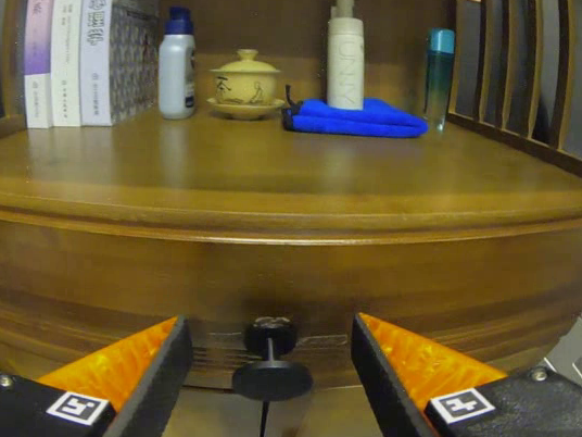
Query: depth from camera for the saucer near (244, 112)
No need to be exact.
Result: 351 millimetres
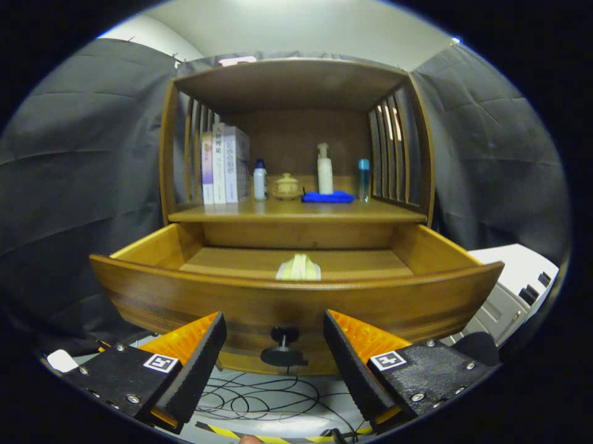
Query: depth from camera for the countertop stand books near (225, 163)
No need to be exact.
Result: 503 millimetres
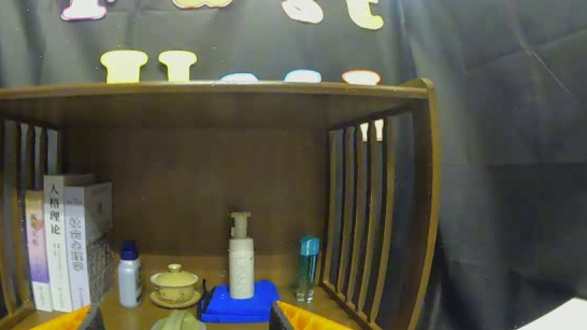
Query: depth from camera for the blue cap near (129, 250)
No need to be exact.
Result: 507 millimetres
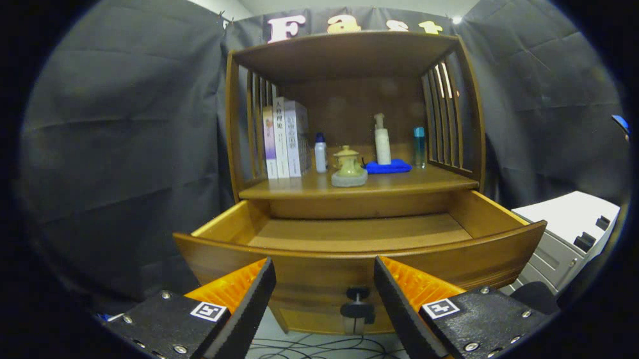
Query: depth from camera for point (303, 305)
No need to be exact.
Result: 216 millimetres
